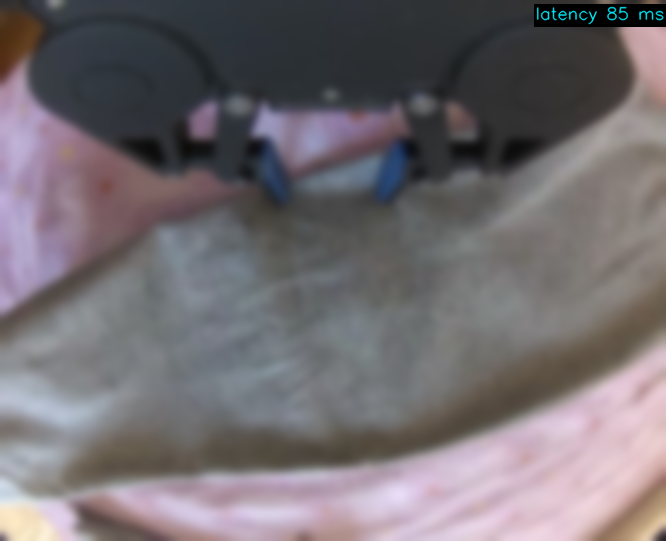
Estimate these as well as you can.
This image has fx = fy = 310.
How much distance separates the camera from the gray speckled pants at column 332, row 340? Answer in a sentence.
As far as I can tell, the gray speckled pants at column 332, row 340 are 0.151 m from the camera.

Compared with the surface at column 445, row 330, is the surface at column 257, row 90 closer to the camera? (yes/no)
Yes

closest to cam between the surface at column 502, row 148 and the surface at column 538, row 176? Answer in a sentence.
Between the surface at column 502, row 148 and the surface at column 538, row 176, the one more in the foreground is the surface at column 502, row 148.

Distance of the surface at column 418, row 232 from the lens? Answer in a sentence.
As far as I can tell, the surface at column 418, row 232 is 0.146 m from the camera.

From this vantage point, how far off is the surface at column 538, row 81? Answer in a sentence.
The estimated depth of the surface at column 538, row 81 from the camera is 0.044 m.

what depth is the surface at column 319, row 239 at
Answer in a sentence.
In camera coordinates, the surface at column 319, row 239 has a depth of 0.148 m.

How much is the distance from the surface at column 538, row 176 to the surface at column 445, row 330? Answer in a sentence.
The estimated distance from the surface at column 445, row 330 to the surface at column 538, row 176 is 0.101 m.

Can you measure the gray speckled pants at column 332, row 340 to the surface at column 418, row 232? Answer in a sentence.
The direct distance between the gray speckled pants at column 332, row 340 and the surface at column 418, row 232 works out to 0.068 m.

